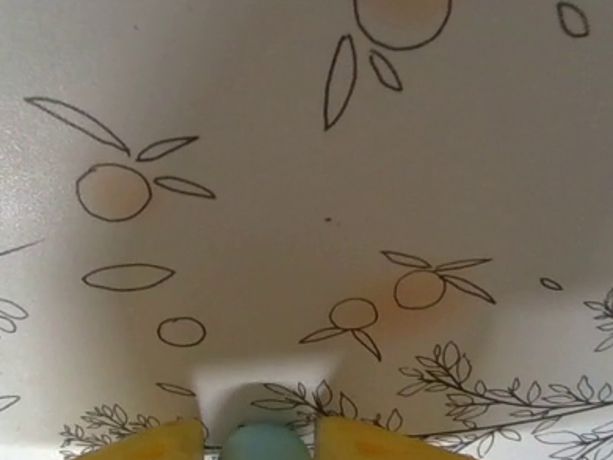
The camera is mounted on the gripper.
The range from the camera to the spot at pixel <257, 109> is 6.5 cm.
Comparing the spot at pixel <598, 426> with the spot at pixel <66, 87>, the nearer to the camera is the spot at pixel <66, 87>.
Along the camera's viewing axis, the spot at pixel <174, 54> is 6.0 cm out.
